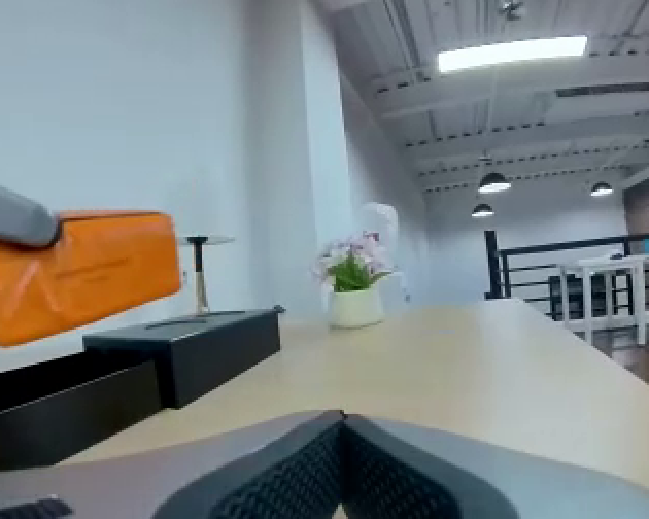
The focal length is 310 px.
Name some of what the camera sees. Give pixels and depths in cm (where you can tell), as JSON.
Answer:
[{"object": "black lid", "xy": [192, 344], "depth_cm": 31.0}, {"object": "open black container", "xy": [36, 408]}, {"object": "pack", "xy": [79, 274]}]

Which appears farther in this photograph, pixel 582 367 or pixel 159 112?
pixel 159 112

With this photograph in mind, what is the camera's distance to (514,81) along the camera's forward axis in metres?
2.270

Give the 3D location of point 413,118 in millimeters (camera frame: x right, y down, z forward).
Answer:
(967, -1583, 3198)

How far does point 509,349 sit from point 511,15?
78.13 inches

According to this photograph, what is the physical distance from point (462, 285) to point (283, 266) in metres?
3.195

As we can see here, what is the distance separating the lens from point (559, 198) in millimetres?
3424

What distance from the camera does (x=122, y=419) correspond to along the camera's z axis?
0.231 m

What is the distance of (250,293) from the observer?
1269 millimetres

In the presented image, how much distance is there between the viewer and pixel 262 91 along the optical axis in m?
1.385

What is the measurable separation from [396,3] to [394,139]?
184.6cm

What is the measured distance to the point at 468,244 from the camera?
381.2 cm

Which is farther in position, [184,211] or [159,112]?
[159,112]

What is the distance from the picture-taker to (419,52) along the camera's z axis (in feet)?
7.358

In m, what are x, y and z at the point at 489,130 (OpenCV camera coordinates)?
(1.945, -1.556, 3.250)

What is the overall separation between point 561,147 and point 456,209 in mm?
1665

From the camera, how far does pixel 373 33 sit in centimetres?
205.1
